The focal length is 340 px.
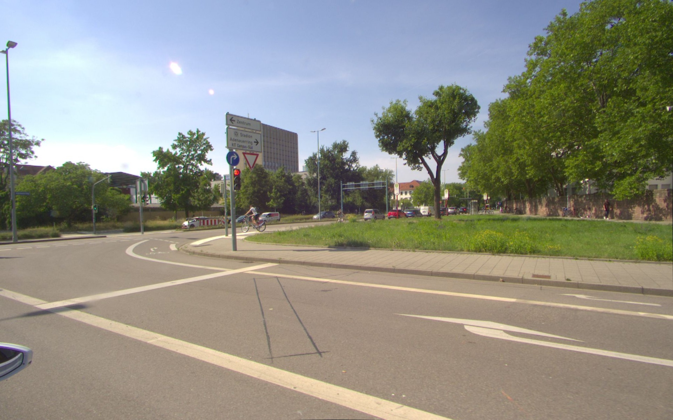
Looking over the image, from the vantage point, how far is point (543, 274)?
788cm

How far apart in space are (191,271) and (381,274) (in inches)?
206

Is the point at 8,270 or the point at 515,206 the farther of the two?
the point at 515,206

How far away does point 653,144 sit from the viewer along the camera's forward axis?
2220cm

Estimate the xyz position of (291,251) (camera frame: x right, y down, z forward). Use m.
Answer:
(-1.70, 1.26, 12.96)

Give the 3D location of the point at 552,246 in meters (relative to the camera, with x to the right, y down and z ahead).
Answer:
(6.98, 0.93, 11.11)

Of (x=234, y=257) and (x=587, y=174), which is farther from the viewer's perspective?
(x=587, y=174)

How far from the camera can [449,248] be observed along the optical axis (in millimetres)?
11466

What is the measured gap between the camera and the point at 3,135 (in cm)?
5339

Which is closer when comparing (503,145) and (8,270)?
(8,270)

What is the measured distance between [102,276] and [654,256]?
555 inches

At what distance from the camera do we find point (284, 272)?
947 cm

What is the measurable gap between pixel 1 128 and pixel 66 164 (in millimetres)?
24044

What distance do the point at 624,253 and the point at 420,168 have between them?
18.6 metres

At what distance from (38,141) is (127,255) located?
214 feet

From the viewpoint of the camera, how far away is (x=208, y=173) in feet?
183

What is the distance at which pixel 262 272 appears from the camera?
30.8 ft

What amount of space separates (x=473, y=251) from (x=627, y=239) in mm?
6647

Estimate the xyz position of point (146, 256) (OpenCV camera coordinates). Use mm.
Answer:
(-7320, 1487, 13212)

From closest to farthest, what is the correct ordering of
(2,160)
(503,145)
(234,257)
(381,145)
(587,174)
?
(234,257)
(381,145)
(587,174)
(503,145)
(2,160)

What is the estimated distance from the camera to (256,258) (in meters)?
11.8

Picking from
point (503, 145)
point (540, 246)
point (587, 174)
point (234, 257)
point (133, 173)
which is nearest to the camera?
point (540, 246)

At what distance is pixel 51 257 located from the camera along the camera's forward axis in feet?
42.9
